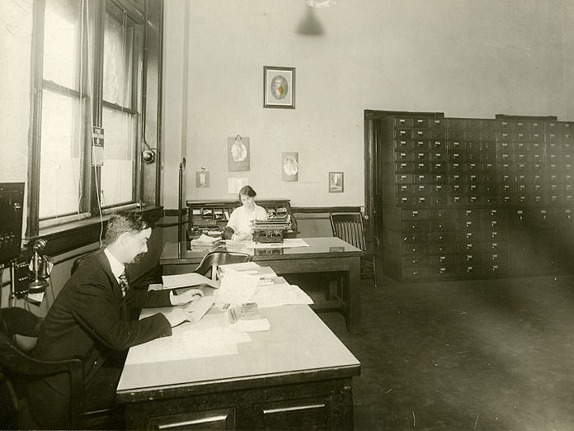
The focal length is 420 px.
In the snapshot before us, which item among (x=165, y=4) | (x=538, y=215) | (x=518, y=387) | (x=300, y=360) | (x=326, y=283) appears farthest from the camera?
(x=538, y=215)

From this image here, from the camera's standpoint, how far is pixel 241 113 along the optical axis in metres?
5.48

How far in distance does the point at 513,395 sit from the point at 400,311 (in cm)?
172

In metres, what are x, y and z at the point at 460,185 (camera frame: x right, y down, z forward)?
(2.34, -0.41, 5.62)

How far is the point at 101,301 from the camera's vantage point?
5.05ft

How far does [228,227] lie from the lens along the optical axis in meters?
4.02

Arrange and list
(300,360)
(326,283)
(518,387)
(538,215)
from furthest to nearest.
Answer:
(538,215) > (326,283) > (518,387) > (300,360)

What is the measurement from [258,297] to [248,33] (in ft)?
14.8

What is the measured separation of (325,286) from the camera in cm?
401

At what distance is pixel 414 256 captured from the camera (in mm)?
5443

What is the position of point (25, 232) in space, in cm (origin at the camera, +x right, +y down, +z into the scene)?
(-131, 8, 209)

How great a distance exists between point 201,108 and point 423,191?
310 centimetres

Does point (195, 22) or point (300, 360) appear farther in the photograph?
point (195, 22)

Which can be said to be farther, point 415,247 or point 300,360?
point 415,247

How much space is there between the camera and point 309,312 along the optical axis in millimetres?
1788

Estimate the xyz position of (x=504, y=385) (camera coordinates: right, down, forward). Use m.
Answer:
(1.40, 1.09, 2.68)

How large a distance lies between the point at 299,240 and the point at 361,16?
3661 millimetres

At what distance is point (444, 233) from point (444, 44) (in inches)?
109

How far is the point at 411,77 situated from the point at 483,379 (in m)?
4.44

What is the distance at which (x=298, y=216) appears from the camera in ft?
18.5

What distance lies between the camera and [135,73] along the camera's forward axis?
4323 mm

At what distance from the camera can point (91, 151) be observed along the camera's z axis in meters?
3.09
